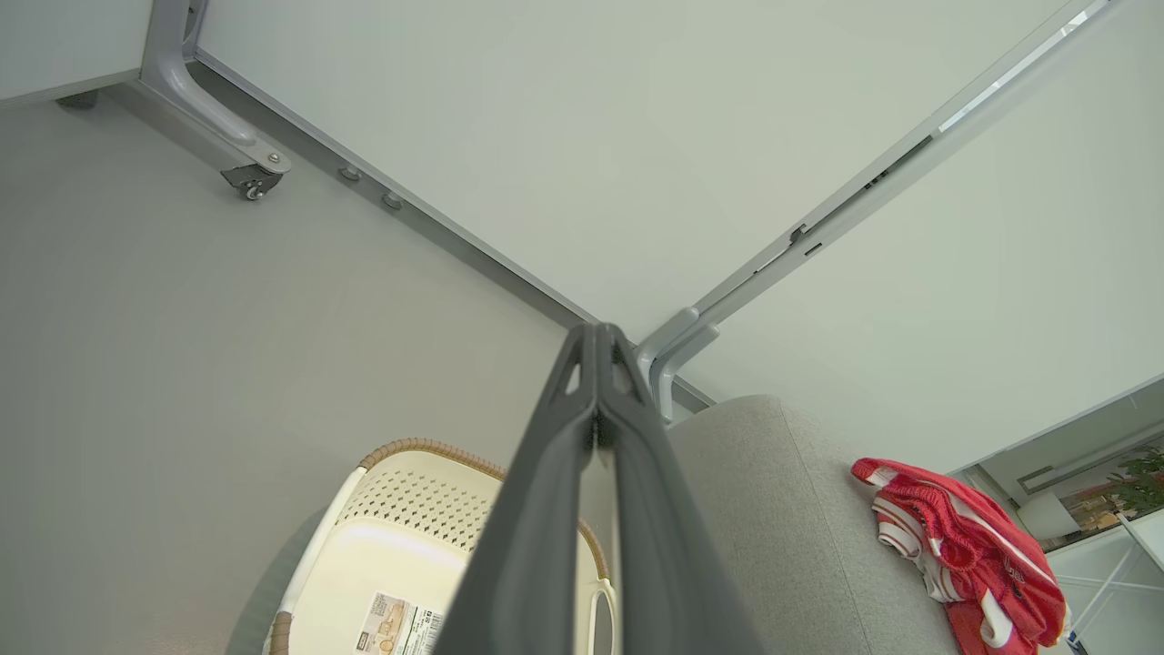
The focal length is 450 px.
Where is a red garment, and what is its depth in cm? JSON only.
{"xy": [943, 524], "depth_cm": 48.8}
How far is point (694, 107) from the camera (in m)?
0.678
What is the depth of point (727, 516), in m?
0.577
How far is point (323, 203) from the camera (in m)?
0.737
